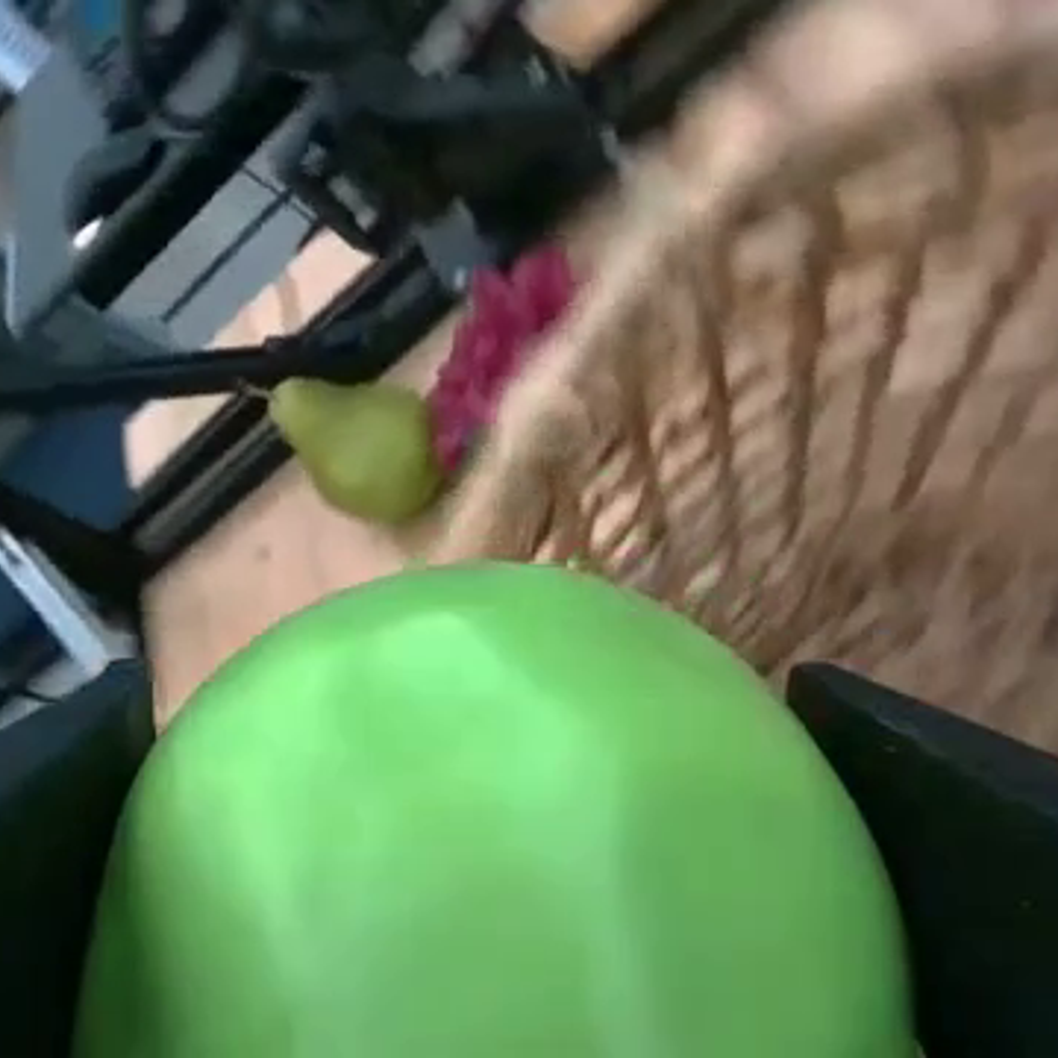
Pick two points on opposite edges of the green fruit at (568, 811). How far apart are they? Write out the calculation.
True span ≈ 6.5 cm
Edge pixels: (124, 811), (856, 811)
Apparent span = 856 − 124 = 732 px
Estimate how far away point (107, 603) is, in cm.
64.9
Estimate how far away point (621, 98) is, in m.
0.512
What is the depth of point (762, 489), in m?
0.312
